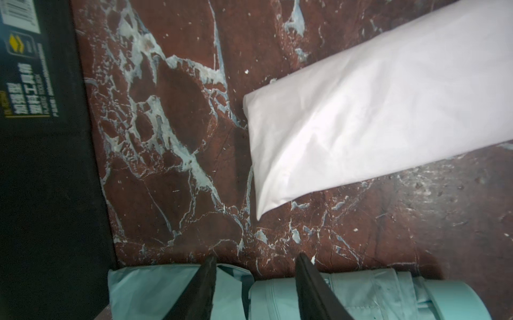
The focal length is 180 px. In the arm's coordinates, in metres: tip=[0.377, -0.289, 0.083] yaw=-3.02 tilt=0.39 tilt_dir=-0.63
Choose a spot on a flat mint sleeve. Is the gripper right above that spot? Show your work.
Flat mint sleeve: at (153, 291)
Spot straight below the gripper: (277, 205)
Gap right in the image ≈ -0.126 m
Gap up in the image ≈ -0.096 m
Image right, in the arm's axes = (cos(yaw), sin(yaw)) = (cos(-3.02), sin(-3.02)) = (-0.993, -0.121)
Image up, in the arm's axes = (-sin(yaw), cos(yaw)) = (0.121, -0.993)
Move = gap right * image right + gap up * image up = -0.126 * (-0.993, -0.121) + (-0.096) * (0.121, -0.993) = (0.114, 0.111) m
Goal = tip + move = (0.377, -0.289) + (0.114, 0.111) = (0.491, -0.178) m
Distance to move = sqrt(0.114^2 + 0.111^2) = 0.159 m
Lined up (within 0.02 m)? 0.159 >= 0.02, so no
